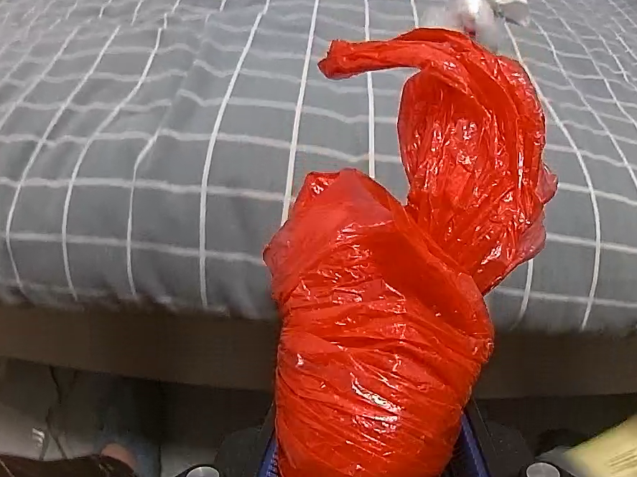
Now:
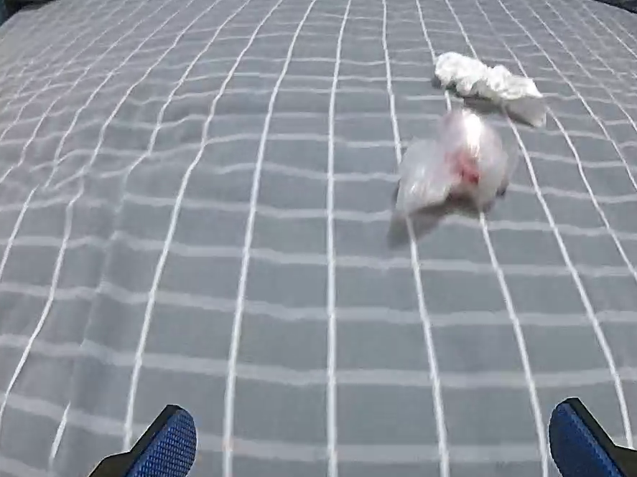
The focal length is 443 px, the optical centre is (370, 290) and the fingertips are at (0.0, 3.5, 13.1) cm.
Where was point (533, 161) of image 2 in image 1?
[517, 43]
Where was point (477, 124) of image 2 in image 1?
[476, 0]
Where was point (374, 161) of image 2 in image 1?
[399, 25]
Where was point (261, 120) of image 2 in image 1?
out of view
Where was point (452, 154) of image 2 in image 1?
[457, 15]
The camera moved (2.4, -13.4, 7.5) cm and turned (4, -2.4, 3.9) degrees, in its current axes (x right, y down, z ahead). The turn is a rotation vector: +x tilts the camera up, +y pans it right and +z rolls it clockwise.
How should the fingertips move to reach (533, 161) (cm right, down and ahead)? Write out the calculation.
In image 1: (517, 43)
Lens distortion: too large to triangulate
Depth ≈ 31.4 cm
Right of the camera ≈ 12.5 cm
Down from the camera ≈ -9.9 cm
Offset = (right, down, depth) - fingertips = (12.5, -9.9, 31.4) - (0.0, 3.5, 13.1) = (12.5, -13.4, 18.3) cm
Is that point where the fingertips would close? no
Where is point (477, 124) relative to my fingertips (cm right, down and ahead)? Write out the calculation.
In image 1: (476, 0)
Lens distortion: too large to triangulate
Depth ≈ 25.7 cm
Right of the camera ≈ 6.7 cm
Down from the camera ≈ -10.3 cm
Offset = (right, down, depth) - fingertips = (6.7, -10.3, 25.7) - (0.0, 3.5, 13.1) = (6.7, -13.8, 12.6) cm
Is that point where the fingertips would close? no
